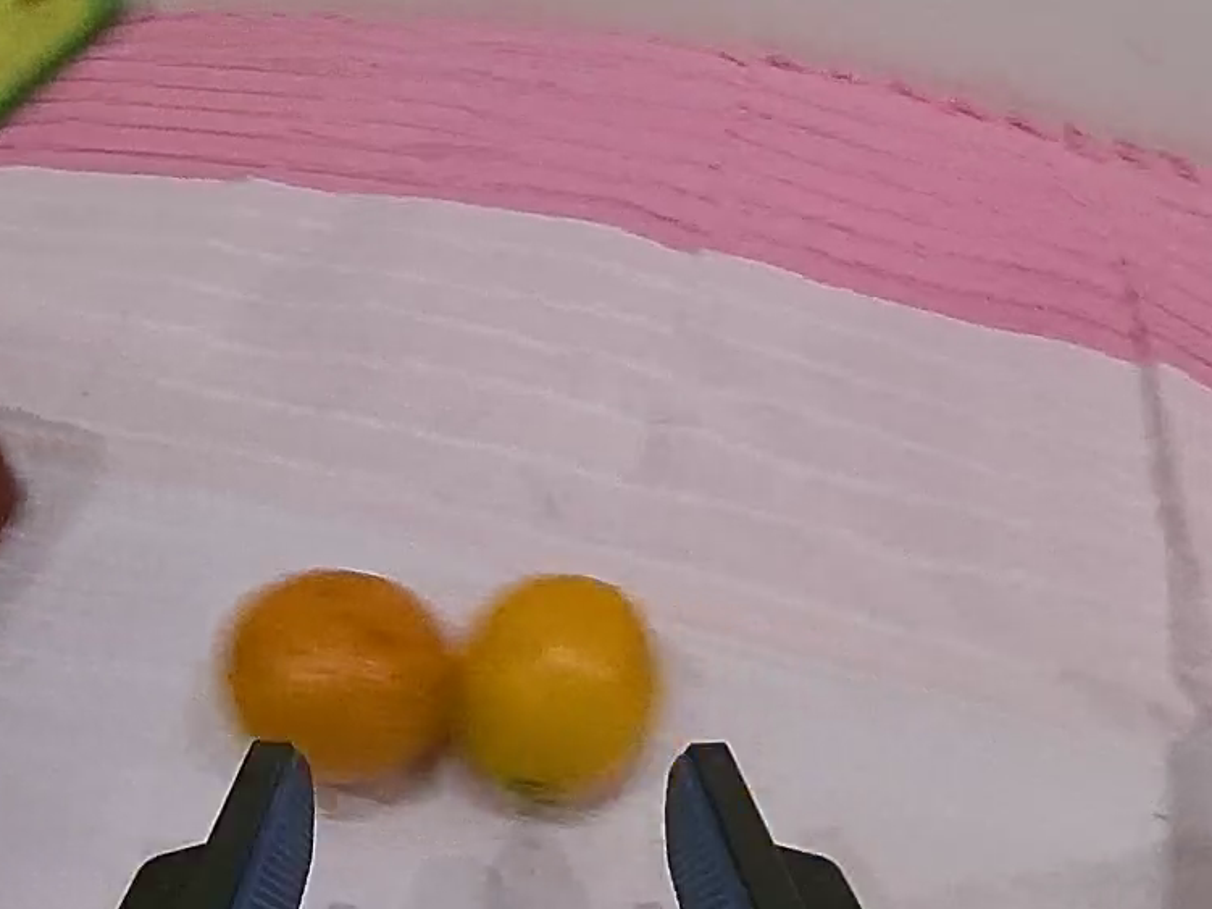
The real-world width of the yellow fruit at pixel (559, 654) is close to 1.3 inches.
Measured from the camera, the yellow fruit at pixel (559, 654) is 6.4 inches away.
